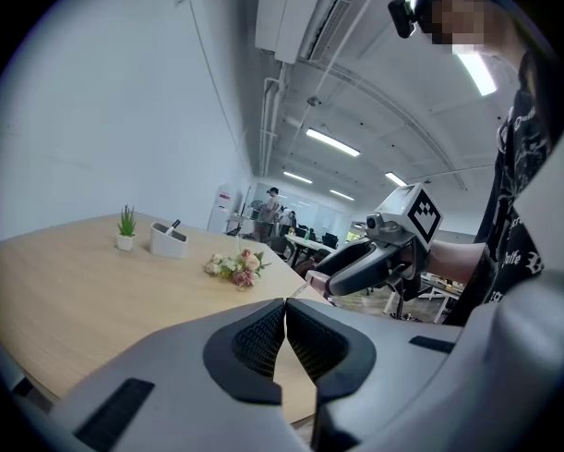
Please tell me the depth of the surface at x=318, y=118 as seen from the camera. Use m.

~3.02 m.

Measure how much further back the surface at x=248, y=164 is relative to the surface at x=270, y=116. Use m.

~2.29 m.

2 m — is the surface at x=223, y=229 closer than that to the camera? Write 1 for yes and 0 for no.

0

